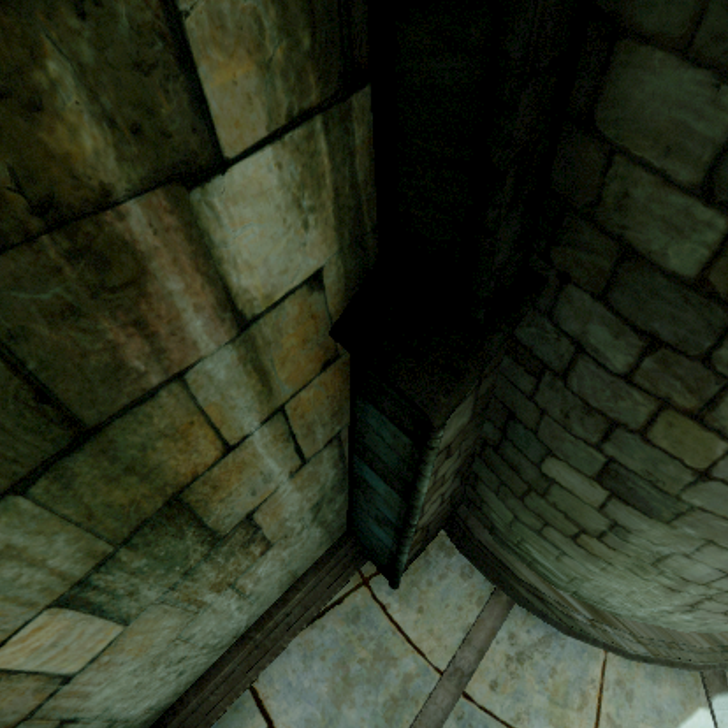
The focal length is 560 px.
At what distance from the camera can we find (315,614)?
19.7ft

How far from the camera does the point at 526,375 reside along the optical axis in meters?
3.47

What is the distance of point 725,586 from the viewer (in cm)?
393

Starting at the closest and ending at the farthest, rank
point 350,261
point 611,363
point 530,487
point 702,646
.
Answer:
1. point 611,363
2. point 350,261
3. point 530,487
4. point 702,646

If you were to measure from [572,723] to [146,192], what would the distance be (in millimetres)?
5942

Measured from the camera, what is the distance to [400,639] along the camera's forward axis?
586 centimetres

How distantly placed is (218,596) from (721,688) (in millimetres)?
4830

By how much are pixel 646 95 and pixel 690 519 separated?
2.59 m

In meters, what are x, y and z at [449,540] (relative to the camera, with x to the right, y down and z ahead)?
(0.97, 1.94, 6.31)

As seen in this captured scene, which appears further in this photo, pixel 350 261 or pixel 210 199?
pixel 350 261

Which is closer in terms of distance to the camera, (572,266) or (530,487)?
(572,266)

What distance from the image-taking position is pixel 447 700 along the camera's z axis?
5.54 metres

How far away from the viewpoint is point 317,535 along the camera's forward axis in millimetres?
5567

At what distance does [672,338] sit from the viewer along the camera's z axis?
2.33 metres

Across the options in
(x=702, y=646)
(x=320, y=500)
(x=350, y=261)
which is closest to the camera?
(x=350, y=261)

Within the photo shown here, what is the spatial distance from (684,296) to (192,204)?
1894 millimetres

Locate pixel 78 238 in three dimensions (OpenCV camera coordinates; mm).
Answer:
(-877, -394, 1785)

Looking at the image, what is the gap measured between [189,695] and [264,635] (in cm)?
81

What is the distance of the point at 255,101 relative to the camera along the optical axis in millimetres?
1906

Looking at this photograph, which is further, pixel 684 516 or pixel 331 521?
pixel 331 521

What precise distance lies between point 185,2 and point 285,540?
4265mm

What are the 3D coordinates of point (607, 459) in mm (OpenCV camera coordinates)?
(1496, 580, 3382)

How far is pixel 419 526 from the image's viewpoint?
16.8ft
